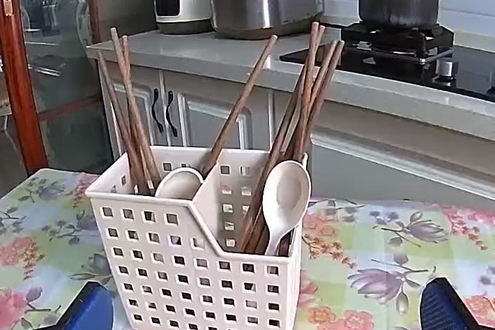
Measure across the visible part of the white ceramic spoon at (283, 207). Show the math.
Actual size ≈ 3.2 cm
Opposite edges: (262, 207), (306, 207)
Size in pixels = 306 - 262 = 44 px
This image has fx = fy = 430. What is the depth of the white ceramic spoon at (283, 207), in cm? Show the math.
Distance = focal length × actual size / size in pixels = 430 × 3.2 / 44 = 31.3 cm
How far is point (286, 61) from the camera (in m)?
0.884
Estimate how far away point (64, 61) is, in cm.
143.3
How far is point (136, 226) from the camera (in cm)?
29.4
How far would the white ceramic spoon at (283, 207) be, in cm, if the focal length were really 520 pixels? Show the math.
Distance = focal length × actual size / size in pixels = 520 × 3.2 / 44 = 37.8 cm
